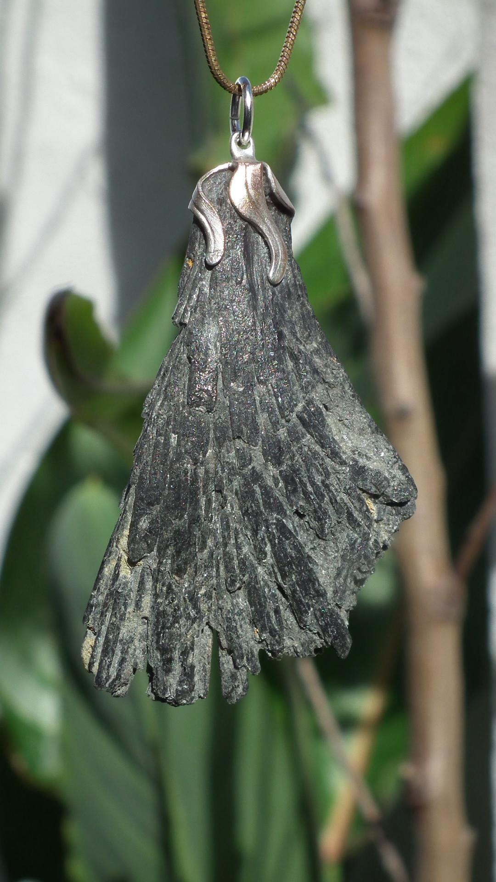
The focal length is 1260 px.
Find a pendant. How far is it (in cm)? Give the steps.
Location: (241, 466)
Edges: (228, 699), (245, 82)
Apparent size = √((245 - 228)² + (699 - 82)²) = 617 px
Physical size ≈ 6.0 cm
Depth = focal length · physical size / apparent size = 1260 · 6.0 / 617 = 12.3 cm
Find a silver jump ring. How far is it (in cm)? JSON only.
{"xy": [245, 110], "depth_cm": 12.6}
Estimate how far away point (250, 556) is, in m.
0.123
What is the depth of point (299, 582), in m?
0.122
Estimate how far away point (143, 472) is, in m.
0.123
